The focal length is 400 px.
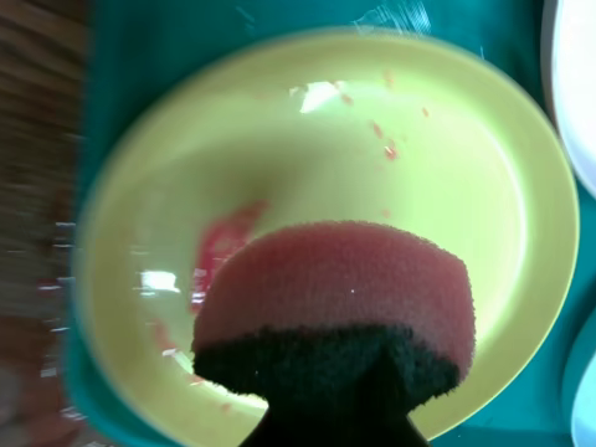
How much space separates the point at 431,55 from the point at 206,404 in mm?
166

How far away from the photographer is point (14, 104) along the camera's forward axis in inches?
5.44

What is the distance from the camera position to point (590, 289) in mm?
191

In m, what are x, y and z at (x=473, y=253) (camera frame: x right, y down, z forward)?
(0.076, 0.013, 0.169)

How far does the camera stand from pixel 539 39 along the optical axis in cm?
14.0

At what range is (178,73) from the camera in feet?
0.45

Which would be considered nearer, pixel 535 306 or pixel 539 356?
pixel 535 306

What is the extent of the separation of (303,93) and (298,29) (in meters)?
0.02

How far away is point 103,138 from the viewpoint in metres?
0.14

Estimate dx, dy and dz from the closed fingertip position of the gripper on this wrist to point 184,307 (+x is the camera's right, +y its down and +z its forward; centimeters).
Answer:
(-5.3, 0.0, 7.1)

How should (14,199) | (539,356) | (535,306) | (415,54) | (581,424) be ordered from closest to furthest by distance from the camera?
(415,54) → (14,199) → (535,306) → (539,356) → (581,424)

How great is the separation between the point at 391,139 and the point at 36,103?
0.12 metres

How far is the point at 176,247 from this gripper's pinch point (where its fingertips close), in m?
0.08

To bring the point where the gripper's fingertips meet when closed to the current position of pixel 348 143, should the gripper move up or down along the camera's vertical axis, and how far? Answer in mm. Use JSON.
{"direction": "up", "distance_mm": 63}

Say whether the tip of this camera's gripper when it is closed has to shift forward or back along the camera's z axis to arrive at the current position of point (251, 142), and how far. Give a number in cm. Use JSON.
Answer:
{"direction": "forward", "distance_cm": 4.7}

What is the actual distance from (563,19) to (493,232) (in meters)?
0.08

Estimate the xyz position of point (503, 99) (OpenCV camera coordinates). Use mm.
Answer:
(70, -42, 131)

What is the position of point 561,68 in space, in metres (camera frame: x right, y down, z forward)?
(0.094, -0.055, 0.135)

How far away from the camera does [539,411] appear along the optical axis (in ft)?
0.73

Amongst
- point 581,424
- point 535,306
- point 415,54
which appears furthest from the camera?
point 581,424

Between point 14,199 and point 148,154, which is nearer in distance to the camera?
point 148,154

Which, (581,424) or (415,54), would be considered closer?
(415,54)

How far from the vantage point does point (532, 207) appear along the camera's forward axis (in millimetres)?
156

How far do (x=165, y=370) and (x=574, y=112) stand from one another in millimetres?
191

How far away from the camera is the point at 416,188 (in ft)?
0.51

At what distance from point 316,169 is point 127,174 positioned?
6.3 centimetres

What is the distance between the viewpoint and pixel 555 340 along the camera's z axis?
7.93 inches
